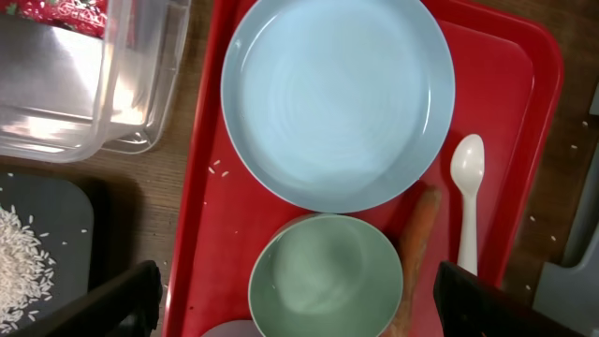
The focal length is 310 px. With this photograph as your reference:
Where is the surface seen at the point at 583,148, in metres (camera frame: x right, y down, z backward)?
(0.281, -0.021, -0.298)

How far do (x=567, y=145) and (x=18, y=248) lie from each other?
1.626 feet

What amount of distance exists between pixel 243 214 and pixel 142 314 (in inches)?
6.86

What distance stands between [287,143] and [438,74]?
0.448 ft

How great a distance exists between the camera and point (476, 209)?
0.29m

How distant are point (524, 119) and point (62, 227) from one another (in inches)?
16.26

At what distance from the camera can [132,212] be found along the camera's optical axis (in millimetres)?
249

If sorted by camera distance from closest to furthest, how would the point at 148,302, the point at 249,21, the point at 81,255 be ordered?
the point at 148,302
the point at 249,21
the point at 81,255

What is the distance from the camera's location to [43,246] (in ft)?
0.79

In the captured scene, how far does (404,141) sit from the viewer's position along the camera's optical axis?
260mm

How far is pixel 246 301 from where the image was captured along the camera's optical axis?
10.70 inches

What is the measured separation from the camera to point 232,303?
270mm

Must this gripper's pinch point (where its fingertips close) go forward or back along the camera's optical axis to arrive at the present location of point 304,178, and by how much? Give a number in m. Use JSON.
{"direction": "forward", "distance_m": 0.161}

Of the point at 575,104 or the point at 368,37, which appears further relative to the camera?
the point at 575,104

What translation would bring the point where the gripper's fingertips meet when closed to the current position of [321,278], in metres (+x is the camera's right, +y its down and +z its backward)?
(0.021, 0.065, -0.180)

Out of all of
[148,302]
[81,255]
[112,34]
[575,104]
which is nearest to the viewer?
[148,302]

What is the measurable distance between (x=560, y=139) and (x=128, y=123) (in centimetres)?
39.1

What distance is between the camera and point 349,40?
24.7 centimetres

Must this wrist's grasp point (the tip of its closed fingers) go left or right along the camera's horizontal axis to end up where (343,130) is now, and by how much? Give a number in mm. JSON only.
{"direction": "right", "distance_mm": 37}

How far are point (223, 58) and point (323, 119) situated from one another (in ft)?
0.30

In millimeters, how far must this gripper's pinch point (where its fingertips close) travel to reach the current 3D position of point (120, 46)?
129

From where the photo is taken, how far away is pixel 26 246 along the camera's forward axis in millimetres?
238

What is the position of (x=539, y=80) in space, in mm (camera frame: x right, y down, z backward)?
(218, -81, -273)

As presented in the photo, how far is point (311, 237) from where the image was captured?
267 mm

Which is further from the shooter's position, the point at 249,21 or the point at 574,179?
the point at 574,179

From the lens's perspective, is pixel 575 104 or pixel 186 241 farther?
pixel 575 104

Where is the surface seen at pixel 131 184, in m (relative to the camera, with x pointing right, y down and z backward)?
(-0.137, 0.013, -0.245)
